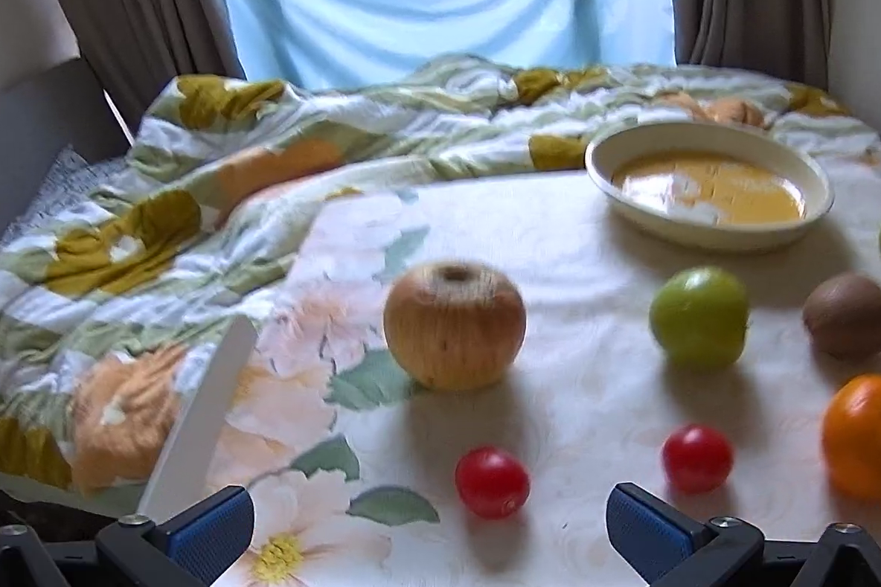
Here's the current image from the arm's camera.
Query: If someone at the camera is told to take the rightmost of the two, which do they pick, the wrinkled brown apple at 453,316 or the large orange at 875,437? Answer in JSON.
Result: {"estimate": "the large orange"}
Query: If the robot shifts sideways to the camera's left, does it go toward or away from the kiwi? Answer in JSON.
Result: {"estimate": "away from"}
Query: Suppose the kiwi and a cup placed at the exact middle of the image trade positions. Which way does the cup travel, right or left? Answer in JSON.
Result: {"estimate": "right"}
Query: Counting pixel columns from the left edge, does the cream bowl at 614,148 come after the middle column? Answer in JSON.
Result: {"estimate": "yes"}
